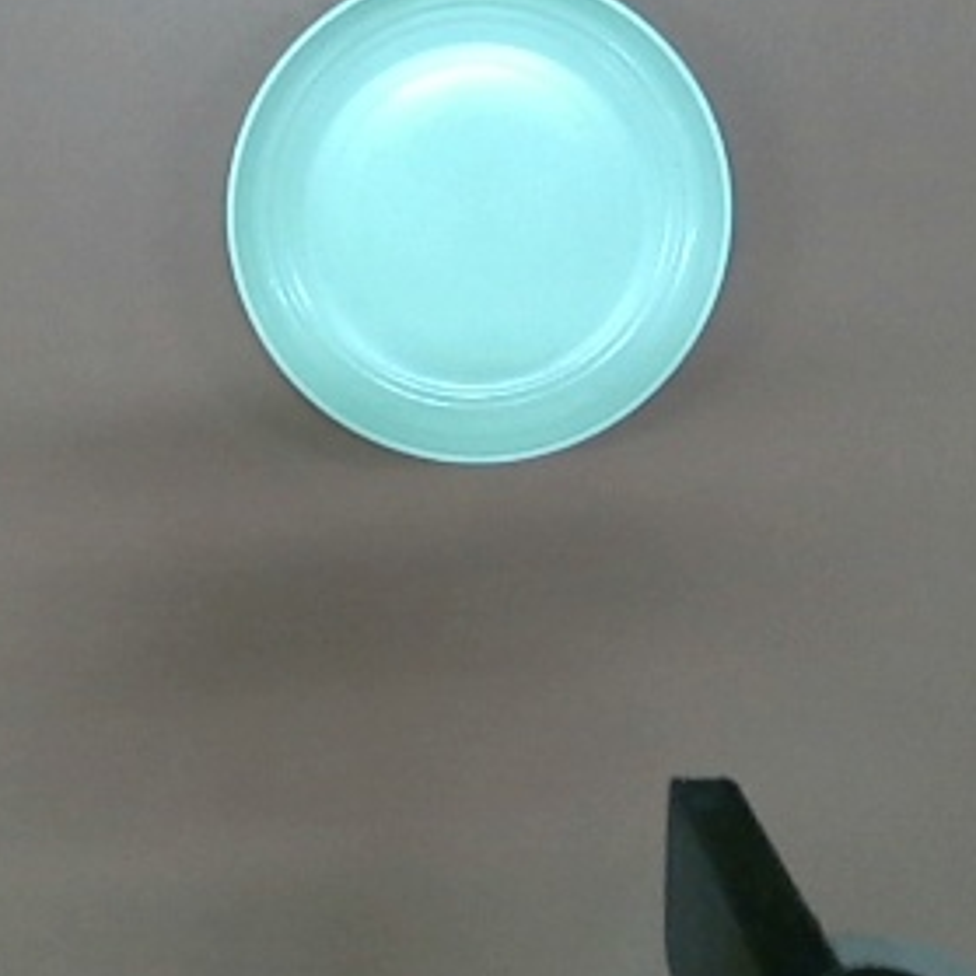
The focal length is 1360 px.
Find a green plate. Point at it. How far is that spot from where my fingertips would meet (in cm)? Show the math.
Where the fingertips would meet: pixel (272, 807), depth ≈ 16.4 cm
Green plate: pixel (481, 208), depth ≈ 55.0 cm
Ahead = object depth - fingertip depth = 55.0 - 16.4 = 38.6 cm
Right of the fingertips ≈ 6.0 cm
Down from the fingertips ≈ -9.7 cm
Total distance = sqrt(ahead^2 + right^2 + down^2) = sqrt(38.6^2 + 6.0^2 + (-9.7)^2) = 40.2 cm
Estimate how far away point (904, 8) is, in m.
0.543
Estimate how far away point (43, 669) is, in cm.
58.6
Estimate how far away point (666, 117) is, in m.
0.535
